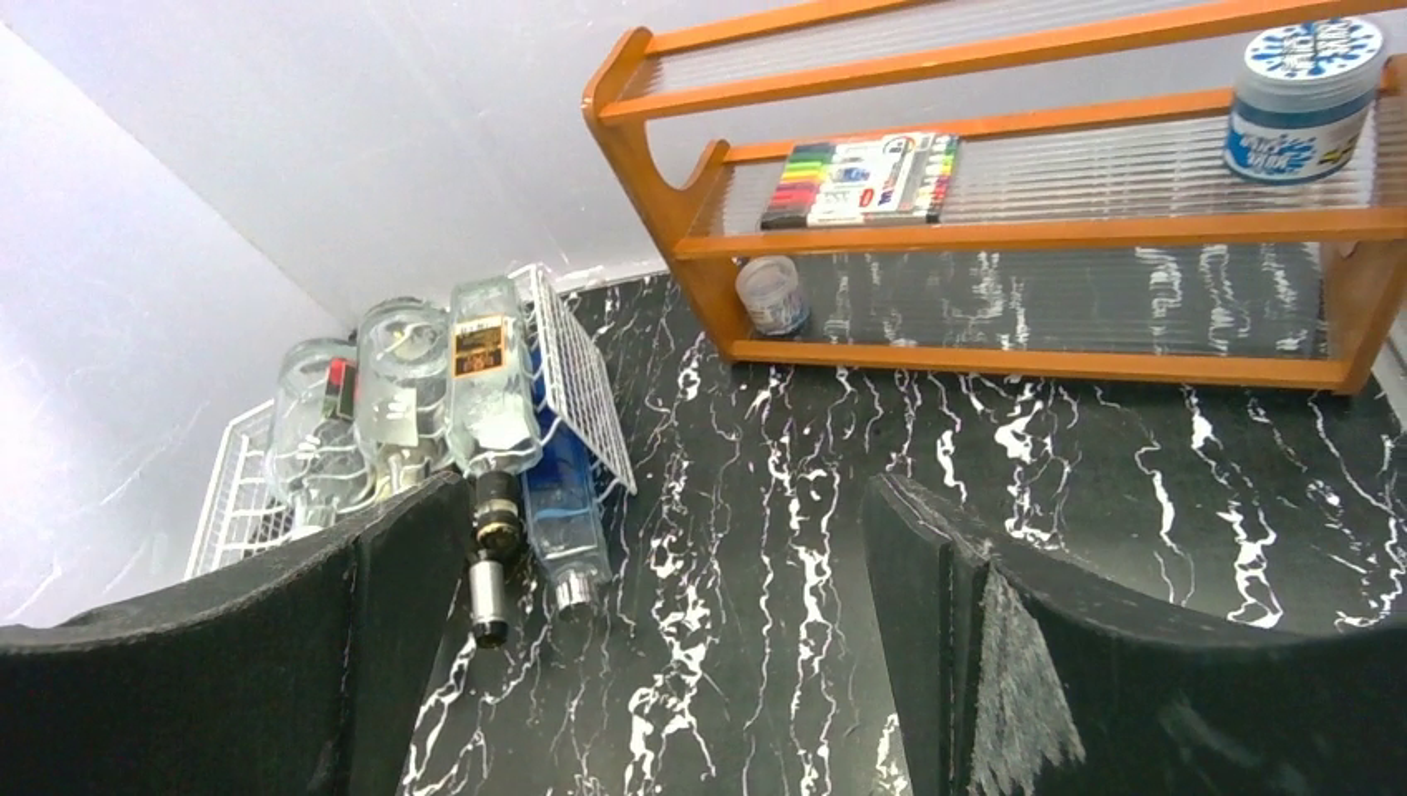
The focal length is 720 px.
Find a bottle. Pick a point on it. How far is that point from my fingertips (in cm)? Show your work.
Where the fingertips would meet: at (666, 490), depth ~ 14.9 cm
Bottle: at (319, 480), depth ~ 60.7 cm
Forward = object depth - fingertip depth = 60.7 - 14.9 = 45.8 cm
Right of the fingertips ~ -31.9 cm
Down from the fingertips ~ 4.6 cm
Straight-line distance = sqrt(forward**2 + right**2 + down**2) = sqrt(45.8**2 + (-31.9)**2 + 4.6**2) = 56.0 cm
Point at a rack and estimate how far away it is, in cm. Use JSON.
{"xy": [1042, 198], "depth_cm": 50.0}
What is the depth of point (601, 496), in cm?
68.3
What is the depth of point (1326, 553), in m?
0.443
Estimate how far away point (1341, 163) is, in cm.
41.4
